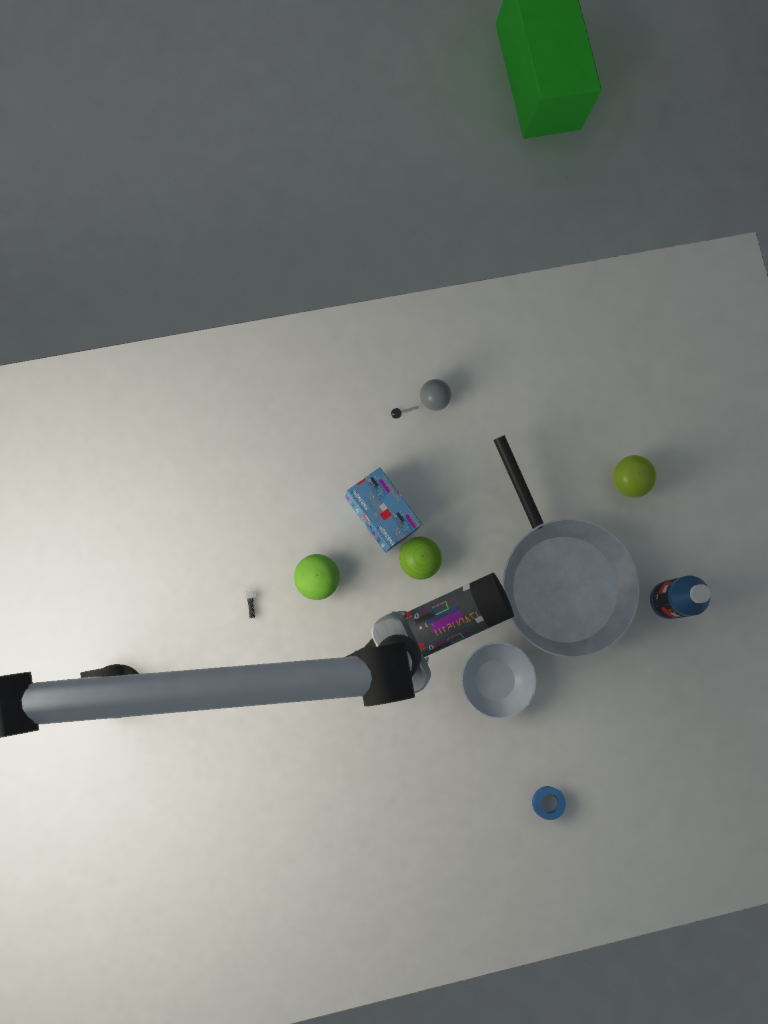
Please give distance of the pan at [567, 579] from the bowl at [498, 680]. Answer in a sentence. Answer: Measured point to point, the pan at [567, 579] and the bowl at [498, 680] are 0.2 m apart.
Estimate the camera's range to the bottle at [680, 597]. Answer in a sentence. Answer: Seen from the camera, the bottle at [680, 597] lies at a depth of 1.8 m.
What is the distance between the camera and the bowl at [498, 680]? Answer in a sentence. Answer: Relative to the camera, the bowl at [498, 680] sits at a depth of 1.9 m.
Depth to the spot at pixel [184, 461], please. Answer in a sentence. Answer: The spot at pixel [184, 461] has a depth from the camera of 1.9 m.
What's the camera's distance to the spot at pixel [703, 676]? Answer in a sentence. Answer: The spot at pixel [703, 676] sits 1.9 m from the camera.
